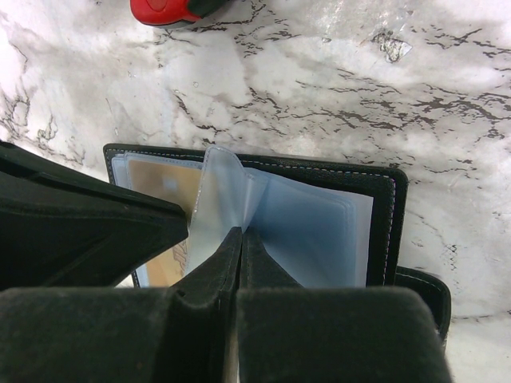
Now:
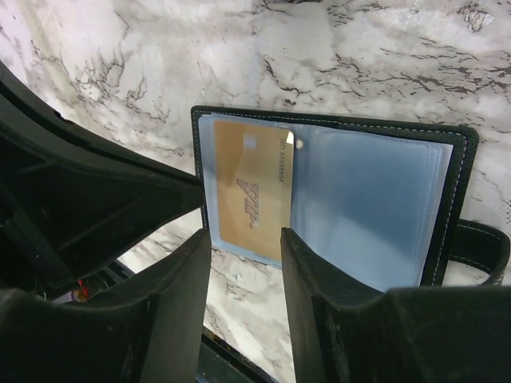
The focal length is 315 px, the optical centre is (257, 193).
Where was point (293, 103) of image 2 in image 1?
[212, 142]
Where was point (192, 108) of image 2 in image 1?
[105, 146]
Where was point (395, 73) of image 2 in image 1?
[315, 108]
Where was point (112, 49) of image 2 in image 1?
[14, 85]
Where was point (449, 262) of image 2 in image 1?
hidden
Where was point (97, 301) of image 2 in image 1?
on the gripper
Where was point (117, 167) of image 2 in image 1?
moved
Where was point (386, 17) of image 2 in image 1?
[297, 46]
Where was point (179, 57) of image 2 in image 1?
[85, 92]
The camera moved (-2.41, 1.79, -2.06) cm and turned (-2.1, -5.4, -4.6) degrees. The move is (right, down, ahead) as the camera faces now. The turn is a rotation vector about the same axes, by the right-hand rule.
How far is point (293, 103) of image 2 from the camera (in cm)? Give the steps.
In image 1: (212, 142)
Lens distortion: small
Without the rotation = (212, 142) rotated by (2.1, 5.4, 4.6) degrees = (246, 128)
Shift in x = 246 - 293 = -47 px
Pixels from centre = 246 - 257 = -11 px
Depth = (focal length × move right - pixels from centre × move ahead) / shift = (315 × (-2.41) - (-11) × (-2.06)) / (-47) = (-759.15 - 22.66) / (-47) = -781.81 / (-47) = 16.6 cm
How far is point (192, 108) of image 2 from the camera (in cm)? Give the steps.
In image 1: (105, 146)
Lens distortion: small
Without the rotation = (105, 146) rotated by (2.1, 5.4, 4.6) degrees = (144, 126)
Shift in x = 144 - 192 = -48 px
Pixels from centre = 144 - 257 = -113 px
Depth = (focal length × move right - pixels from centre × move ahead) / shift = (315 × (-2.41) - (-113) × (-2.06)) / (-48) = (-759.15 - 232.78) / (-48) = -991.93 / (-48) = 20.7 cm
